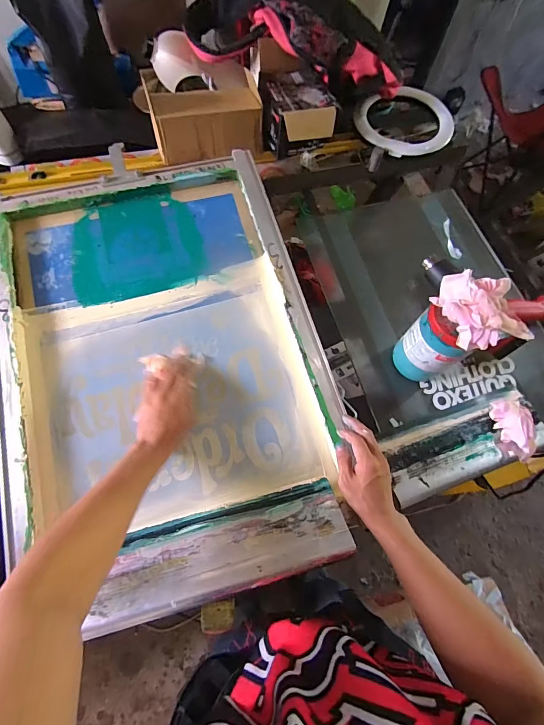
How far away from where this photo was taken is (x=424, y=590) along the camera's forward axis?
0.415 meters

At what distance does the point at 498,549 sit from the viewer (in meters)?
1.371

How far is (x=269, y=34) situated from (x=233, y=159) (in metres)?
0.272

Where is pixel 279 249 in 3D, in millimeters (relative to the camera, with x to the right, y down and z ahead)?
(14, -219, 664)

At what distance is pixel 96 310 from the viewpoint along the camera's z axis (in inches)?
24.90

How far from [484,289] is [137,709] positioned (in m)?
1.588

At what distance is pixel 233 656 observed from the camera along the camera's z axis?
1.420 feet

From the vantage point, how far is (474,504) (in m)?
1.403

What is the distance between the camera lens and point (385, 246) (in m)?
1.682

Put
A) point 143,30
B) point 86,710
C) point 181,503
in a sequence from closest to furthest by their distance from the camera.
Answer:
1. point 181,503
2. point 143,30
3. point 86,710

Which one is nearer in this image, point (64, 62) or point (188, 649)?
point (64, 62)

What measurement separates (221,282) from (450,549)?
4.609ft

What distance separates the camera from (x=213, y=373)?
0.602 metres

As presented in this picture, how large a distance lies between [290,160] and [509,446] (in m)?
0.743

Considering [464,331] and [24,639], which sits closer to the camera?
[24,639]

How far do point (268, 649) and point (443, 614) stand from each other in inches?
8.34

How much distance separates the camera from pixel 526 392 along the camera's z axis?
64.9 centimetres

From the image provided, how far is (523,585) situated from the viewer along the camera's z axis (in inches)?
52.74

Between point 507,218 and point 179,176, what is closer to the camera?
point 179,176

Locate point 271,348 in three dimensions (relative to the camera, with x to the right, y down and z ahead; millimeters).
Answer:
(-2, -25, 622)

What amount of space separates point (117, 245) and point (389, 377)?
59.1 centimetres

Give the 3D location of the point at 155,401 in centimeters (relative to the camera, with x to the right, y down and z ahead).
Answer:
(-18.1, 6.0, 53.3)

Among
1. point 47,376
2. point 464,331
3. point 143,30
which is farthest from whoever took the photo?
point 143,30
